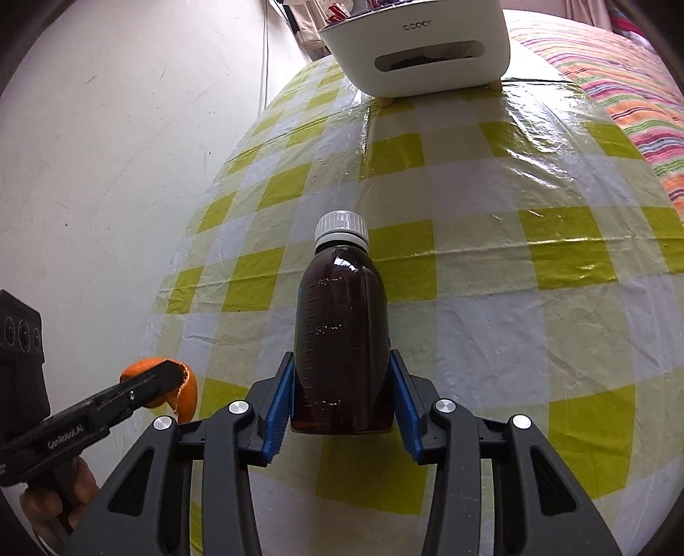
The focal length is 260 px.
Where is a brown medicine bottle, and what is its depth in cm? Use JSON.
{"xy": [342, 308], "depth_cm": 10.3}
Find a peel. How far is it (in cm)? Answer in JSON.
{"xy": [188, 385], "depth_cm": 14.1}
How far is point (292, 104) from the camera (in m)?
0.392
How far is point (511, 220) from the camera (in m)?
0.128
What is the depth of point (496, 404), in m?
0.094
